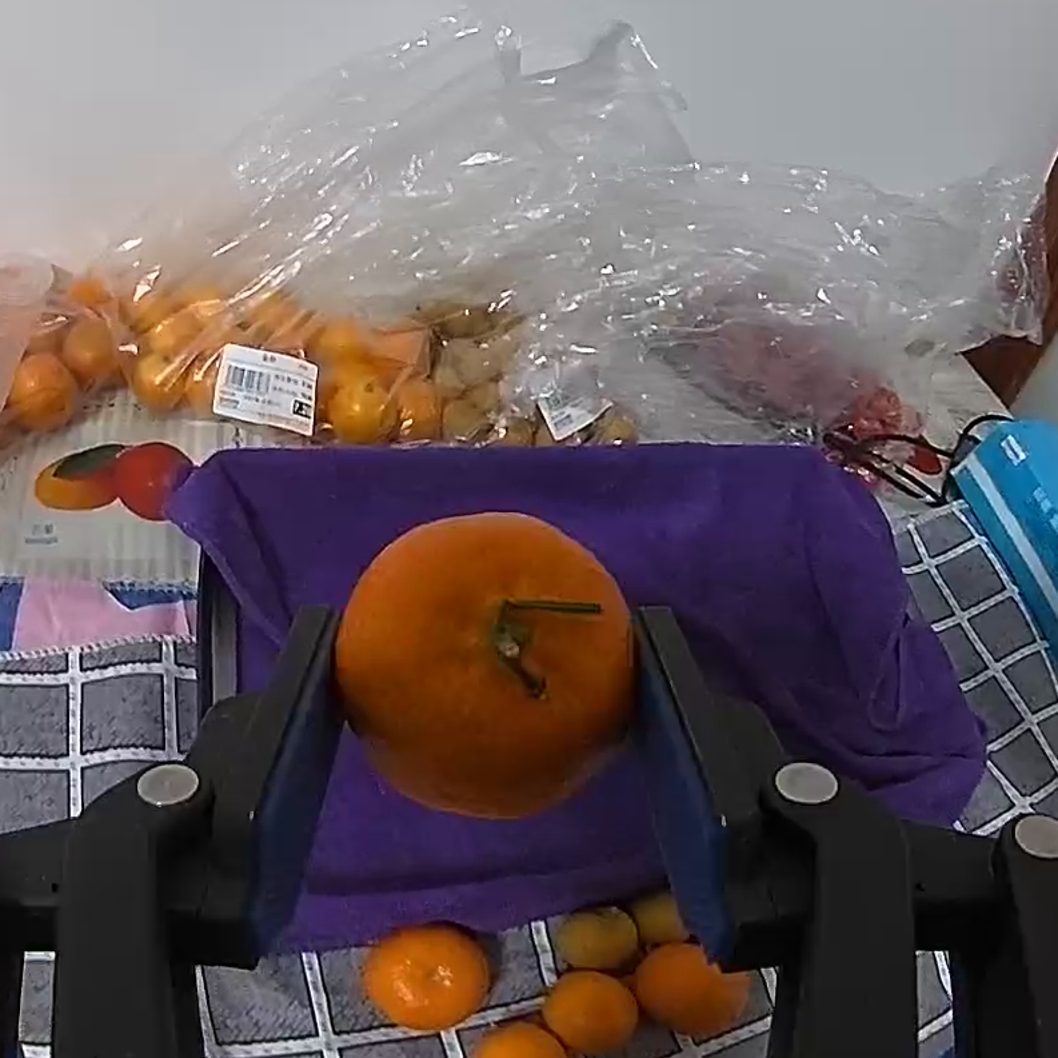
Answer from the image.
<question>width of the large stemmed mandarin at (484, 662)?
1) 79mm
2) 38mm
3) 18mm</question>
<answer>2</answer>
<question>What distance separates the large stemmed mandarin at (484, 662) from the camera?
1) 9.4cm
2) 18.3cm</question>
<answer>1</answer>
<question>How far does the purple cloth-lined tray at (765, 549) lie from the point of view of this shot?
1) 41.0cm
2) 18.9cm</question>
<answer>1</answer>
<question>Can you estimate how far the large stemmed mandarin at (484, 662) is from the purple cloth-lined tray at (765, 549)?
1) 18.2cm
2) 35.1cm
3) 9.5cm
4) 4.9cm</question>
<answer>2</answer>
